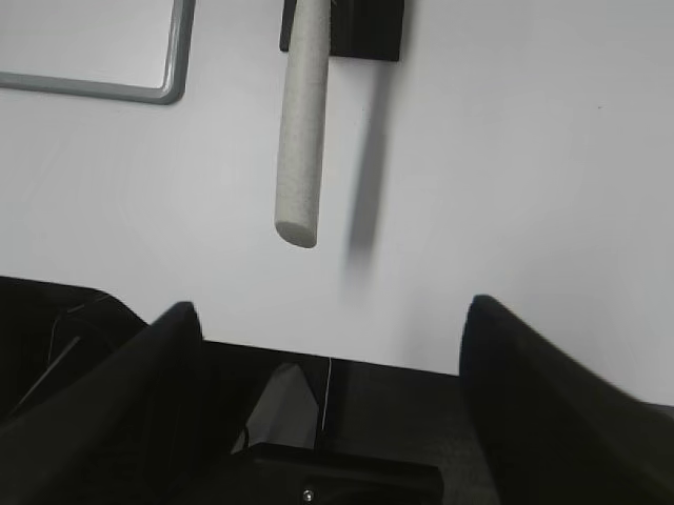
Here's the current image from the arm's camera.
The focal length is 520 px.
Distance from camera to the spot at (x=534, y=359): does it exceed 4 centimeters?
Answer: Yes.
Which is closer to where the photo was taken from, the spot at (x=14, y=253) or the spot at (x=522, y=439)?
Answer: The spot at (x=522, y=439).
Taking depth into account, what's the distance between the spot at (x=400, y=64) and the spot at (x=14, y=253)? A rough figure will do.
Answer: Approximately 29 centimeters.
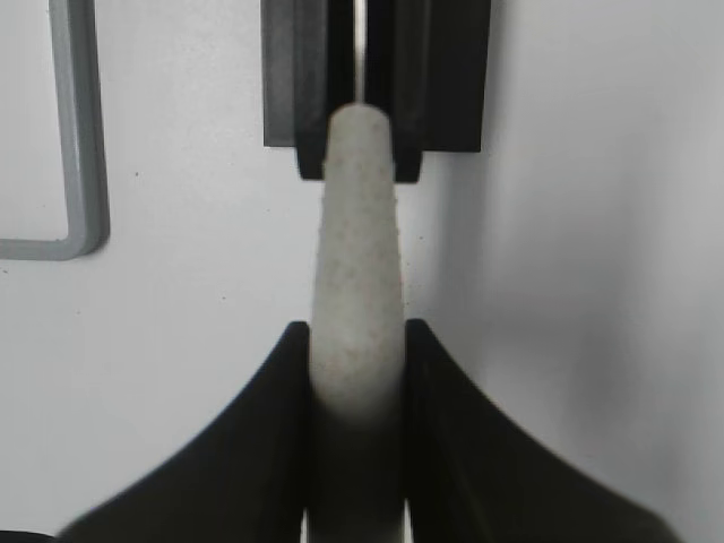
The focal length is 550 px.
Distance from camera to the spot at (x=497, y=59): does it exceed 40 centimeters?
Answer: No.
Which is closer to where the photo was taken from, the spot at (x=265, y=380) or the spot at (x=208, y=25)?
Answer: The spot at (x=265, y=380).
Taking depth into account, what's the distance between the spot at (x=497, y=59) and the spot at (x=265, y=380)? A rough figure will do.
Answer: Approximately 15 centimeters.
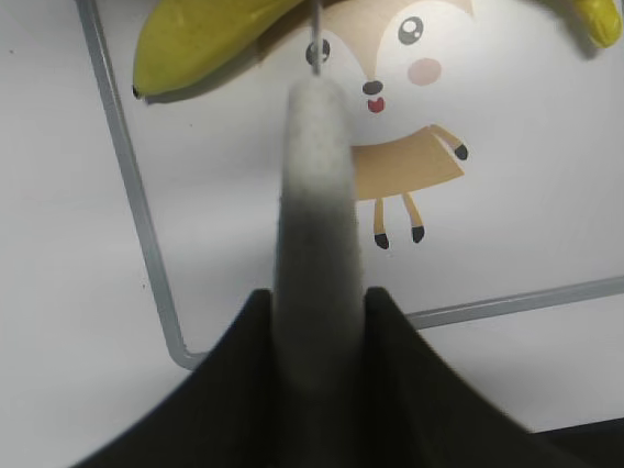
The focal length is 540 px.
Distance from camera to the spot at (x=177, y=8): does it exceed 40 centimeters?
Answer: No.
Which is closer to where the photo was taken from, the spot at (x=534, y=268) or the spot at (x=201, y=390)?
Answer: The spot at (x=201, y=390).
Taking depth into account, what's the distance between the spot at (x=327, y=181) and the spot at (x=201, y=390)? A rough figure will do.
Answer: Approximately 5 centimeters.
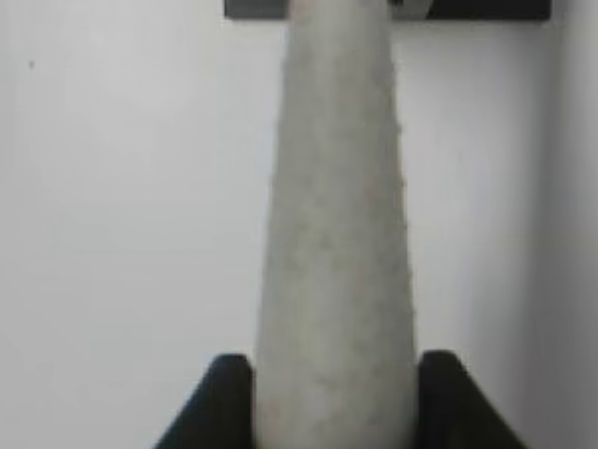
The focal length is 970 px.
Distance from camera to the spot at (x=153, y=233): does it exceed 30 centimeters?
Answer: No.
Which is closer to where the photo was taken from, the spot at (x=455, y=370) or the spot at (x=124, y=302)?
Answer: The spot at (x=455, y=370).
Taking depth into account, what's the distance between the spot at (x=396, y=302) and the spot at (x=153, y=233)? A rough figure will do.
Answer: Approximately 16 centimeters.
